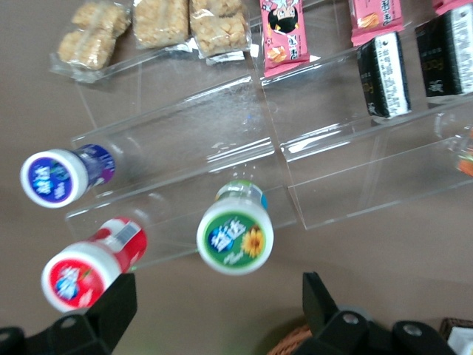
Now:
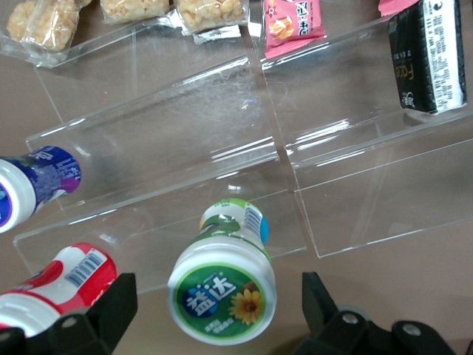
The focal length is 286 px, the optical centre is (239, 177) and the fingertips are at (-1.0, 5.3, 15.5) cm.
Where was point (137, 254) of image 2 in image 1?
[164, 226]
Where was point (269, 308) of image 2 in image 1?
[268, 244]
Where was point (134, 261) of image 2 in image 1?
[161, 232]
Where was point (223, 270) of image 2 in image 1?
[237, 215]
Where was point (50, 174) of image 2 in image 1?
[96, 164]
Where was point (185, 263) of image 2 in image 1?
[210, 213]
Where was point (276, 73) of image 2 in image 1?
[273, 88]
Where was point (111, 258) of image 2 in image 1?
[144, 229]
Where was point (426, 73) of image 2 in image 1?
[380, 88]
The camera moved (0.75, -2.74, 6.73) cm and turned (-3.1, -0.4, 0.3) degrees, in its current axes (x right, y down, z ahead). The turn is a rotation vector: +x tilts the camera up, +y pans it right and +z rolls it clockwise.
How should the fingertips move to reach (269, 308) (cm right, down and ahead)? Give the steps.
In image 1: (268, 244)
Lens distortion: small
With the camera's turn undone = (268, 244) rotated by (3.1, 0.4, -0.3) degrees = (270, 228)
Disparity in y = 228 - 308 = -80 px
Pixels from centre = 228 - 177 = 51 px
Depth = (focal length * move down - pixels from centre * move ahead) / disparity = (286 * (-2.74) - 51 * 6.73) / (-80) = (-783.64 - 343.23) / (-80) = -1126.87 / (-80) = 14.1 cm
Right of the camera = (x - centre x) * depth / focal length = (269 - 239) * 14.1 / 286 = 1.5 cm
Down from the camera = (y - centre y) * depth / focal length = (308 - 177) * 14.1 / 286 = 6.5 cm
Offset = (right, down, depth) - fingertips = (1.5, 6.5, 14.1) - (-1.0, 5.3, 15.5) = (2.5, 1.2, -1.4) cm
Would the fingertips close on that exact spot? maybe
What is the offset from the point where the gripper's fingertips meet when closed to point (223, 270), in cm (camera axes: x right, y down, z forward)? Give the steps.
In image 1: (237, 215)
Lens distortion: small
With the camera's turn undone = (237, 215) rotated by (3.1, 0.4, -0.3) degrees = (239, 199)
Disparity in y = 199 - 270 = -71 px
Pixels from centre = 199 - 177 = 22 px
Depth = (focal length * move down - pixels from centre * move ahead) / disparity = (286 * (-2.74) - 22 * 6.73) / (-71) = (-783.64 - 148.06) / (-71) = -931.7 / (-71) = 13.1 cm
Right of the camera = (x - centre x) * depth / focal length = (223 - 239) * 13.1 / 286 = -0.7 cm
Down from the camera = (y - centre y) * depth / focal length = (270 - 177) * 13.1 / 286 = 4.3 cm
Offset = (right, down, depth) - fingertips = (-0.7, 4.3, 13.1) - (-1.0, 5.3, 15.5) = (0.3, -1.0, -2.4) cm
Would the fingertips close on that exact spot? maybe
